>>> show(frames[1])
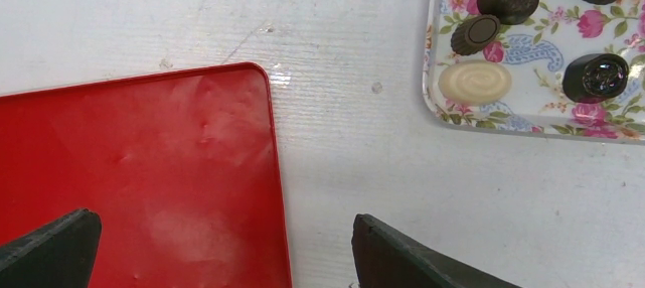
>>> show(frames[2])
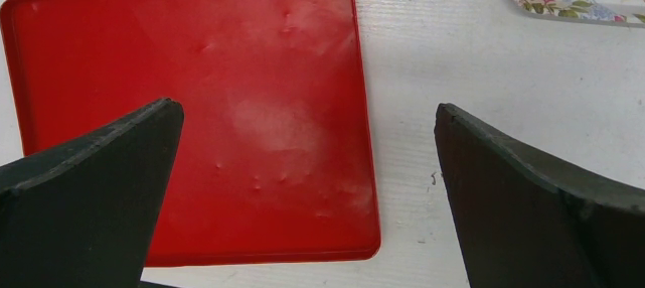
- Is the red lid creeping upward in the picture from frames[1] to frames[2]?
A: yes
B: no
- A
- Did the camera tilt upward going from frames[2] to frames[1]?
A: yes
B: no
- A
